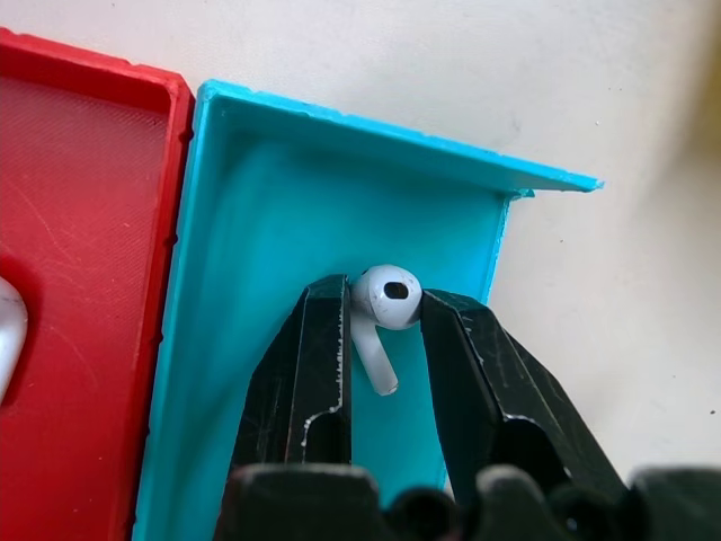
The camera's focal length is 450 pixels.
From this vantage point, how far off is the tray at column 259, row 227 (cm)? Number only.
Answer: 10.0
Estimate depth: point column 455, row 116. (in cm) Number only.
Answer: 10.6
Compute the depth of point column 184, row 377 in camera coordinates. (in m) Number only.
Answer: 0.094
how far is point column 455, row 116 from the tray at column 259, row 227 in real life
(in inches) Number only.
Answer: 2.1
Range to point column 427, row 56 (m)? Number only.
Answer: 0.103
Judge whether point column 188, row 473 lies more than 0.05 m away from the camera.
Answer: Yes
